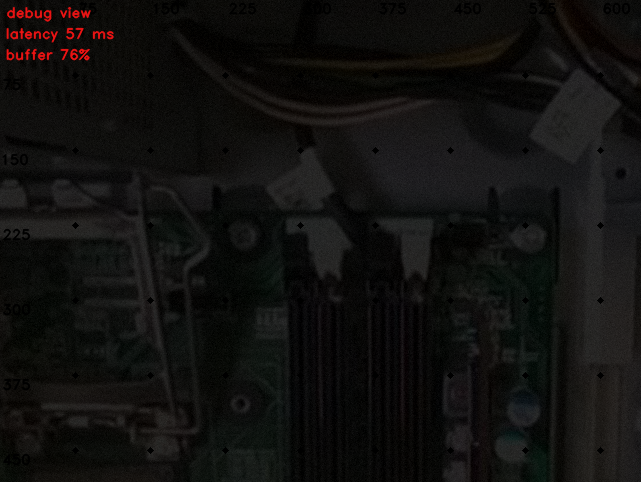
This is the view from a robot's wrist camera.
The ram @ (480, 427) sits 22 cm from the camera.
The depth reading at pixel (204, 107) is 24 cm.
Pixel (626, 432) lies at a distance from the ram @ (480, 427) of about 5 cm.
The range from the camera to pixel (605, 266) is 23 cm.
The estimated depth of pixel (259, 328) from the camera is 24 cm.
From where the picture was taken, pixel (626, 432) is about 24 cm away.
